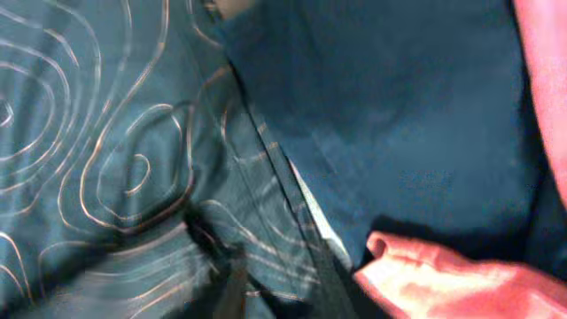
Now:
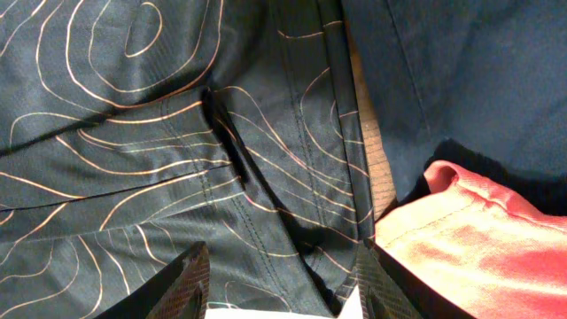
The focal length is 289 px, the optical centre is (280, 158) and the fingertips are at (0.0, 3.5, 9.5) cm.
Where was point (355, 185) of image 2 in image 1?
[317, 261]
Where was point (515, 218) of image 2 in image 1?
[441, 272]
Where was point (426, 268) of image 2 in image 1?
out of view
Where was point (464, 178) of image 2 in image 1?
[393, 247]
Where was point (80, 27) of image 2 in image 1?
[90, 176]
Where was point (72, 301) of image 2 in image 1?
out of view
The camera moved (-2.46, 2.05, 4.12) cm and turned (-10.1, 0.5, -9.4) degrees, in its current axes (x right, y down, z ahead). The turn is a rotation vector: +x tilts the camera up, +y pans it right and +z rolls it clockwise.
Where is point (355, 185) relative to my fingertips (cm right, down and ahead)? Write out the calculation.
Same point in image 1: (317, 261)
Lens distortion: small
Without the rotation = (317, 261) rotated by (10.1, -0.5, 9.4) degrees = (300, 211)
Shift in x = 300 - 355 = -55 px
Pixels from centre = 300 - 280 = 20 px
Depth = (focal length * move right - pixels from centre * move ahead) / shift = (289 * (-2.46) - 20 * 4.12) / (-55) = (-710.94 - 82.4) / (-55) = -793.34 / (-55) = 14.4 cm
Right of the camera = (x - centre x) * depth / focal length = (355 - 280) * 14.4 / 289 = 3.7 cm
Down from the camera = (y - centre y) * depth / focal length = (185 - 158) * 14.4 / 289 = 1.3 cm
Offset = (right, down, depth) - fingertips = (3.7, 1.3, 14.4) - (0.0, 3.5, 9.5) = (3.7, -2.2, 4.9) cm
Between the fingers? no
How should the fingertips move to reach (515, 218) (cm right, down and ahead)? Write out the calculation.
Same point in image 1: (441, 272)
Lens distortion: small
Without the rotation = (441, 272) rotated by (10.1, -0.5, 9.4) degrees = (413, 239)
Shift in x = 413 - 515 = -102 px
Pixels from centre = 413 - 280 = 133 px
Depth = (focal length * move right - pixels from centre * move ahead) / shift = (289 * (-2.46) - 133 * 4.12) / (-102) = (-710.94 - 547.96) / (-102) = -1258.9 / (-102) = 12.3 cm
Right of the camera = (x - centre x) * depth / focal length = (515 - 280) * 12.3 / 289 = 10.0 cm
Down from the camera = (y - centre y) * depth / focal length = (218 - 158) * 12.3 / 289 = 2.6 cm
Offset = (right, down, depth) - fingertips = (10.0, 2.6, 12.3) - (0.0, 3.5, 9.5) = (10.0, -0.9, 2.8) cm
Between the fingers? no
